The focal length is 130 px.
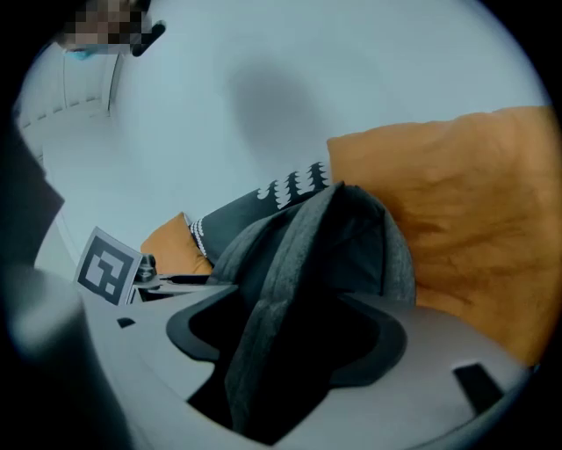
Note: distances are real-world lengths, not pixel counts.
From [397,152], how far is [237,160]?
43.0cm

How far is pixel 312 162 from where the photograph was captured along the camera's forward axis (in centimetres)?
32.6

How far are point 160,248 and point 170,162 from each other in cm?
46.8

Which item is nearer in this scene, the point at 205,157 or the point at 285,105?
the point at 285,105

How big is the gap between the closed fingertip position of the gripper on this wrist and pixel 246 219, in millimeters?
351

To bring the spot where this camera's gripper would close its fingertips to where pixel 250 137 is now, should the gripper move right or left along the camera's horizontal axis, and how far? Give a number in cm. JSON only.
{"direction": "left", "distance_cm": 8.7}

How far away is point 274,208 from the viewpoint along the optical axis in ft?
1.181

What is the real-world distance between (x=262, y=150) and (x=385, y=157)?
12.76 inches

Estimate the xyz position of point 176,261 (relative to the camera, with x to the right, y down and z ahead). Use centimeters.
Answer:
(-55.5, 20.2, 57.4)

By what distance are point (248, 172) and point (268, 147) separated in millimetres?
113

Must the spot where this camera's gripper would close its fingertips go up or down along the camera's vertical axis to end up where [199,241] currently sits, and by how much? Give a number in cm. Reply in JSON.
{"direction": "down", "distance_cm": 5.0}

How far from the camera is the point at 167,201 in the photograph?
28.98 inches

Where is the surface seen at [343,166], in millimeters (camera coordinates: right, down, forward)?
(102, -93, 197)

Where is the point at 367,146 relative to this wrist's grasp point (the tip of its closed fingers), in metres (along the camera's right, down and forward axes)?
(0.126, -0.160, 0.044)

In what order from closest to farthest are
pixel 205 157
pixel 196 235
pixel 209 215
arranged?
pixel 205 157 < pixel 209 215 < pixel 196 235

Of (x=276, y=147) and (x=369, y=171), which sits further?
(x=276, y=147)

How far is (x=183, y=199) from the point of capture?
640 millimetres

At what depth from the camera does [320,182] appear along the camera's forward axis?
28.5 centimetres

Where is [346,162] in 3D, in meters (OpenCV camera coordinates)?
(0.103, -0.098, 0.190)

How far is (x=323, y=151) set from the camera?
0.989ft

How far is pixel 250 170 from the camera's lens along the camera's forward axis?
0.412 m

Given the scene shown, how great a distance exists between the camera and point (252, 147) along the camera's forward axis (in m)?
0.368

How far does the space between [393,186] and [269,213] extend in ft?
0.980

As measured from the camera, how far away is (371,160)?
0.147 meters

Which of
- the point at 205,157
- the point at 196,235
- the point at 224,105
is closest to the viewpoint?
the point at 224,105

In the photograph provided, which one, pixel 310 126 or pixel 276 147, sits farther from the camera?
pixel 276 147

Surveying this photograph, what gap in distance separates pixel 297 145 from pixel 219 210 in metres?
0.402
